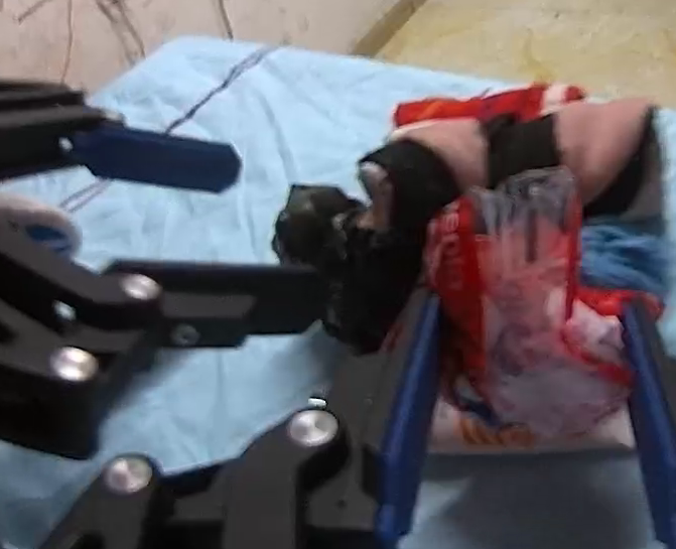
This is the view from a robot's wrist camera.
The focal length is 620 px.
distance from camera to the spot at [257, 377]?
20.3cm.
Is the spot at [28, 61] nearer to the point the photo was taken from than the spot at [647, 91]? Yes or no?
Yes.
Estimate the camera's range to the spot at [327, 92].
30.2cm.
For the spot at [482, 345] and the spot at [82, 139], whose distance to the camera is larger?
The spot at [82, 139].
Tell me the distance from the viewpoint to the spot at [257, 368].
20.5cm.
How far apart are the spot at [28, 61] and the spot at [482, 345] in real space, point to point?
108.0cm.
